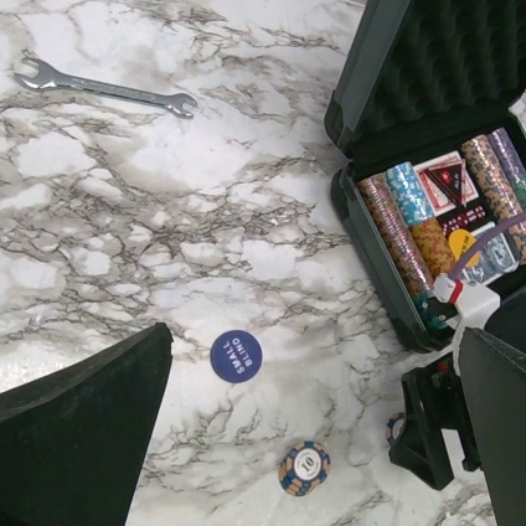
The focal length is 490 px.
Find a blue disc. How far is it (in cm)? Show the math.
Location: (236, 354)
Edge pixels: (236, 330), (236, 382)
Size in the image = 382 - 330 = 52 px
Physical size ≈ 4.7 cm
Depth = focal length · physical size / size in the image = 490 · 4.7 / 52 = 44.3 cm
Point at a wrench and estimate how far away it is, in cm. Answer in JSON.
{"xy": [49, 80], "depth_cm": 42.0}
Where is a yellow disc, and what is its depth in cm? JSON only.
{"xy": [459, 236], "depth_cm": 58.2}
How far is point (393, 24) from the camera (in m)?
0.378
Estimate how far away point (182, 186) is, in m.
0.457
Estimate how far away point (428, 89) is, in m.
0.518
